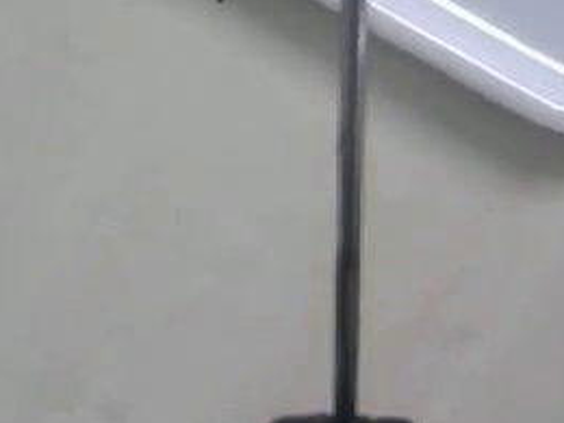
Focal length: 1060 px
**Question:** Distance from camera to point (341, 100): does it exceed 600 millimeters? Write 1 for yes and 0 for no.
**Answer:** 0

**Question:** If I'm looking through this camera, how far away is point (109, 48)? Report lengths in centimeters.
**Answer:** I'd say 28.7 centimeters.

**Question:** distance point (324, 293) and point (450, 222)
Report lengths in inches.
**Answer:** Just about 1.6 inches.

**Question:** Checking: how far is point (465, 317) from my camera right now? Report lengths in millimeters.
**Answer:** Estimated at 289 millimeters.

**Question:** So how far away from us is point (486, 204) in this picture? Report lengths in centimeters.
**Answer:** Its depth is about 28.6 centimeters.

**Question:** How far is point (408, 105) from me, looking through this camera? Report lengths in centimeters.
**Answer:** That's 28.5 centimeters.

